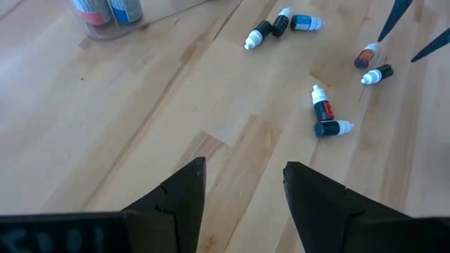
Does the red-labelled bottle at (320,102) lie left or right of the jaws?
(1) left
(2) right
2
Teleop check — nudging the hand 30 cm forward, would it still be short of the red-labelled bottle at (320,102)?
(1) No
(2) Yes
1
